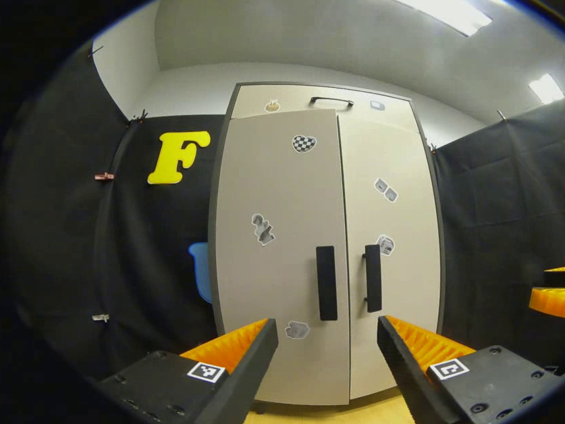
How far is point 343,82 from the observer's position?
166.2 cm

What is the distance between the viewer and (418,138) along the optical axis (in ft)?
1.472

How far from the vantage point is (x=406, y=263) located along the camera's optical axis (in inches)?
13.40

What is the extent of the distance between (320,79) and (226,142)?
1.766 meters

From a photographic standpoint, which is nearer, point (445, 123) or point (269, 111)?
point (269, 111)

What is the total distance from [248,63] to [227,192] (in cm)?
194.7

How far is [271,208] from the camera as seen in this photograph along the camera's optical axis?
1.153 ft

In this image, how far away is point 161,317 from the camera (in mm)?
761

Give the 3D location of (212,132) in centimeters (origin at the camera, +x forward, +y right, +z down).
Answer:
(98.3, -36.8, -44.5)

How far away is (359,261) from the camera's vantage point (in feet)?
0.987

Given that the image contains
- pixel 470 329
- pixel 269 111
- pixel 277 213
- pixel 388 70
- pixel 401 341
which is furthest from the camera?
pixel 388 70

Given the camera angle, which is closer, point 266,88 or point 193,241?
point 266,88

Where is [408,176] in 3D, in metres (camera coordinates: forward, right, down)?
(0.380, 0.253, -0.086)

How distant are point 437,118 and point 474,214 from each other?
150.8cm

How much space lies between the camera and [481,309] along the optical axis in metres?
0.711

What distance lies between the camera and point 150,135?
91.2cm

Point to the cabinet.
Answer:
(325, 256)

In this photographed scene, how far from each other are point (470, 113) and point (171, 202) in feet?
11.049
